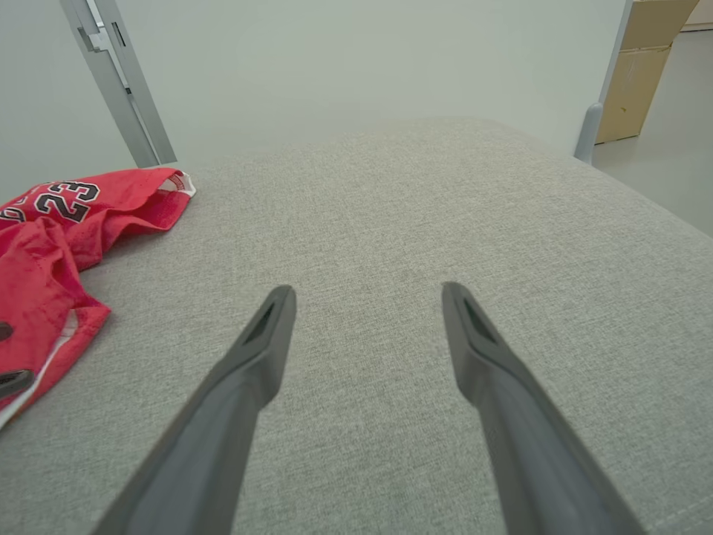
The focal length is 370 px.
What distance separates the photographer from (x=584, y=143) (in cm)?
95.9

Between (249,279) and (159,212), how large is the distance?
0.392ft

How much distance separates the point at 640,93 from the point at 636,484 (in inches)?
64.65

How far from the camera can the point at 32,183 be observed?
0.681 metres

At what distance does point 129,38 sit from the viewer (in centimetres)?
58.9

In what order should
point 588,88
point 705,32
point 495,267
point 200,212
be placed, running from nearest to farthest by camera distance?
point 495,267 → point 200,212 → point 588,88 → point 705,32

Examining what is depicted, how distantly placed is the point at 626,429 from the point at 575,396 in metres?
0.025

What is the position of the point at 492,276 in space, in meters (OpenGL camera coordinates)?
(0.088, -0.006, -0.240)

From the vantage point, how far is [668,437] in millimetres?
167

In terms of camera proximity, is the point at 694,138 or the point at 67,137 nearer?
the point at 67,137

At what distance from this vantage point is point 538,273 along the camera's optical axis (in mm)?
243

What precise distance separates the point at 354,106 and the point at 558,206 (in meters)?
0.559

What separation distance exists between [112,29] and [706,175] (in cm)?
165.5

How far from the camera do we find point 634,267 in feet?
0.803

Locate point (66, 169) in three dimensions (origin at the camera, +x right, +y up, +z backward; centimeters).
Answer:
(-55.1, 18.7, -68.0)

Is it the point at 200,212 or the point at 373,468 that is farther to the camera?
the point at 200,212

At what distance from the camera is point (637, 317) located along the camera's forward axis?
0.215 m

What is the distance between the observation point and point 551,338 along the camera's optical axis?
206 mm

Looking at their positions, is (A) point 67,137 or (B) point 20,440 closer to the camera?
(B) point 20,440

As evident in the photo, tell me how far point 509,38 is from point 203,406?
0.911 meters

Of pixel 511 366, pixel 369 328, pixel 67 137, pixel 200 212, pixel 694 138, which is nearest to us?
pixel 511 366

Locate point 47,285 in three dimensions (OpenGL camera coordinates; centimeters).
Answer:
(-18.6, -1.1, -21.6)

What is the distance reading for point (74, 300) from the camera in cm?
22.2
